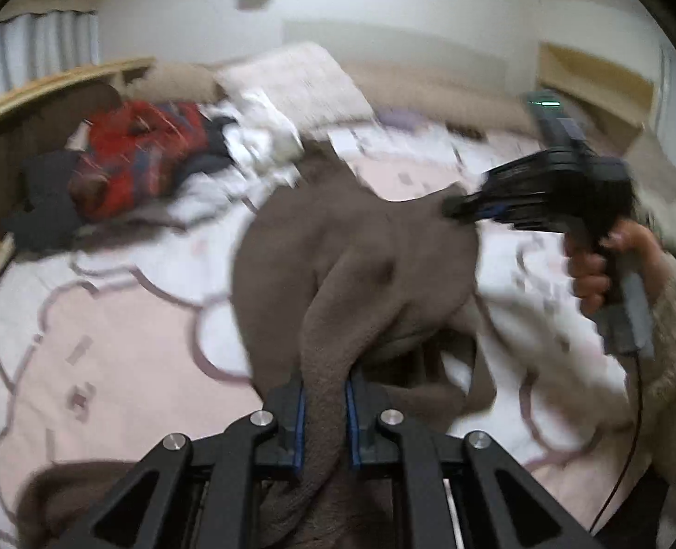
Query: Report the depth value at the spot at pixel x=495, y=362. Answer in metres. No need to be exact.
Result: Roughly 0.22 m.
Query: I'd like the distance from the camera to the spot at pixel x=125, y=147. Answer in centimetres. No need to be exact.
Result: It's 36 cm away.
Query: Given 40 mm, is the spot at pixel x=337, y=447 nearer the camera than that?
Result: Nope
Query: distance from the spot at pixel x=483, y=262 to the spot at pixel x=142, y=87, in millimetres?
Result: Best guess: 1034 mm.
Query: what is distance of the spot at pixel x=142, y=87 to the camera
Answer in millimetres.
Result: It's about 601 mm away.
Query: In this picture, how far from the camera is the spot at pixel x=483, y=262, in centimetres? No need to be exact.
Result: That's 33 cm.
